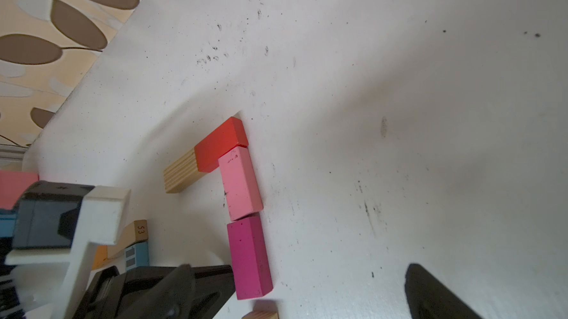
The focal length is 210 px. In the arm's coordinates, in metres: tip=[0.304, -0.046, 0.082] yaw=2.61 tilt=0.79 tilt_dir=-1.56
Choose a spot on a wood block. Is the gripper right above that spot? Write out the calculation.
Wood block: at (180, 174)
Spot straight below the gripper: (345, 245)
Offset right in the image ≈ -0.185 m
Offset up in the image ≈ 0.060 m
Image right, in the arm's axes = (cos(yaw), sin(yaw)) = (cos(2.61), sin(2.61)) = (-0.862, 0.507)
Image up, in the arm's axes = (-sin(yaw), cos(yaw)) = (-0.507, -0.862)
Move = offset right × image right + offset up × image up = -0.185 × (-0.862, 0.507) + 0.060 × (-0.507, -0.862) = (0.129, -0.146) m
Goal = tip + move = (0.304, -0.046) + (0.129, -0.146) = (0.433, -0.192) m
Length of the move = √(0.129² + (-0.146)²) = 0.195 m
Lined up (within 0.02 m)? 0.195 ≥ 0.02, so no
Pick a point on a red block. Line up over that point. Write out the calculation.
Red block: at (222, 143)
Spot straight below the gripper: (345, 245)
Offset right in the image ≈ -0.117 m
Offset up in the image ≈ 0.086 m
Image right, in the arm's axes = (cos(yaw), sin(yaw)) = (cos(2.61), sin(2.61)) = (-0.862, 0.507)
Image up, in the arm's axes = (-sin(yaw), cos(yaw)) = (-0.507, -0.862)
Move = offset right × image right + offset up × image up = -0.117 × (-0.862, 0.507) + 0.086 × (-0.507, -0.862) = (0.057, -0.133) m
Goal = tip + move = (0.304, -0.046) + (0.057, -0.133) = (0.361, -0.179) m
Length of the move = √(0.057² + (-0.133)²) = 0.145 m
Lined up before moving (within 0.02 m)? 0.145 ≥ 0.02, so no
